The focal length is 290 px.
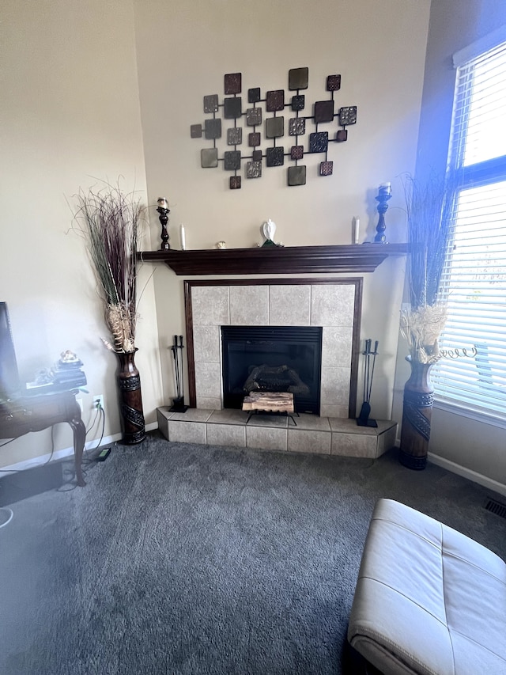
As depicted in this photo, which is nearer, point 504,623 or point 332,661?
point 504,623

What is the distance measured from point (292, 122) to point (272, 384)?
210cm

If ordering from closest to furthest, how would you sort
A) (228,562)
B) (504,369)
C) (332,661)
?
(332,661) → (228,562) → (504,369)

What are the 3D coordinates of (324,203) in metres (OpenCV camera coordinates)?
(0.55, -1.03, 2.20)

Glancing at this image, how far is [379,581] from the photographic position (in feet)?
2.89

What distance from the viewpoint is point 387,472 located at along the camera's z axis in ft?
6.64

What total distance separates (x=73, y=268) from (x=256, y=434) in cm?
190

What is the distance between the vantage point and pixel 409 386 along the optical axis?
2.05 m

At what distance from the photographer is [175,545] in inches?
58.2

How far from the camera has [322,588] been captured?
4.13 ft

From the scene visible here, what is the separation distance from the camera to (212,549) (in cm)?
145

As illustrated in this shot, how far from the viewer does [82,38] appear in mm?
2012

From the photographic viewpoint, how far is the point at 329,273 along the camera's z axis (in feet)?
7.40

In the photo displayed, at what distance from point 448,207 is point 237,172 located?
1.53 meters

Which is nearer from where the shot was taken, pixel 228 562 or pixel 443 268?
pixel 228 562

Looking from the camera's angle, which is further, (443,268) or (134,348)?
(134,348)

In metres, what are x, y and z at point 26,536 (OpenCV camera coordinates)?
(-1.23, 1.08, 1.55)

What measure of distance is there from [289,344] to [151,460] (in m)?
1.44

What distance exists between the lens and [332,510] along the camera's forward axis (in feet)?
5.55

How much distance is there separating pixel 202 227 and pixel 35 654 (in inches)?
98.9

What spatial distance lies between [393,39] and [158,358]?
2974 mm

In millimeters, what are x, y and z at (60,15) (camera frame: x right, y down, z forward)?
(-1284, -2147, 1910)

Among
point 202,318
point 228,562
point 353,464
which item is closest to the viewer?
point 228,562
